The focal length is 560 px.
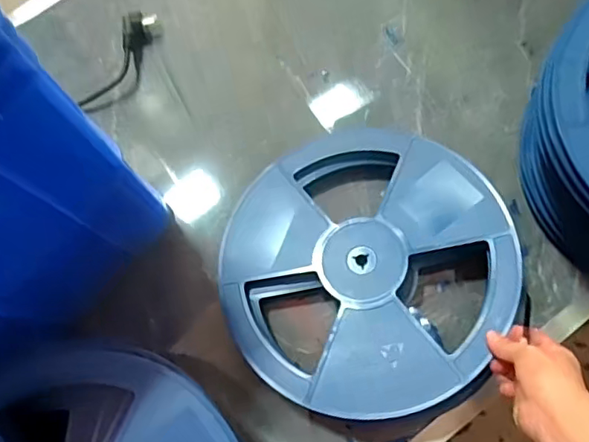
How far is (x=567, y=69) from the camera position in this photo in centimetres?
52.7

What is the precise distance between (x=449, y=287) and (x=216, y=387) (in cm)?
29.5

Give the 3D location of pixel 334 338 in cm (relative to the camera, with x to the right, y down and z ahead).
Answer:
(4.2, 12.4, 58.3)

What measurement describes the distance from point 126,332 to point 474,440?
26.70 inches

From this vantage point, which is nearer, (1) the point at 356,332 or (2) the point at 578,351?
(1) the point at 356,332

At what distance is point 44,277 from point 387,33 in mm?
523

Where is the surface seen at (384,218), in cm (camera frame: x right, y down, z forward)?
(10.1, -0.3, 62.2)

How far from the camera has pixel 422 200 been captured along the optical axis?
0.615m

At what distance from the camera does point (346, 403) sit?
0.559 metres

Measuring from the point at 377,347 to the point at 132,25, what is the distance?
0.520 meters

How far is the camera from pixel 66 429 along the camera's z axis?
0.544 m

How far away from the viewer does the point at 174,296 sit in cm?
67.5

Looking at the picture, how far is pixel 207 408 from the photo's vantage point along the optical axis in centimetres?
49.9

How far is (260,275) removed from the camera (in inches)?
24.73

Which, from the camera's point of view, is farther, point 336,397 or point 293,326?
point 293,326

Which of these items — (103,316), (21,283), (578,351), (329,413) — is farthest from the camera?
(578,351)

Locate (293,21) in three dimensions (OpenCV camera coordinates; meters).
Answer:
(-0.002, -0.270, 0.750)

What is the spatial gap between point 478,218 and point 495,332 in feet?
0.402

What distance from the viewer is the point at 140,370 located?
52.6 cm

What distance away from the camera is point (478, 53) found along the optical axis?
0.728m

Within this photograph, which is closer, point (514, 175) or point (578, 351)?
point (514, 175)

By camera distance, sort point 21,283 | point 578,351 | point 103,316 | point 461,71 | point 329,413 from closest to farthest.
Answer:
point 21,283 < point 329,413 < point 103,316 < point 461,71 < point 578,351

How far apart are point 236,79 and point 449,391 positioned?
1.535 ft
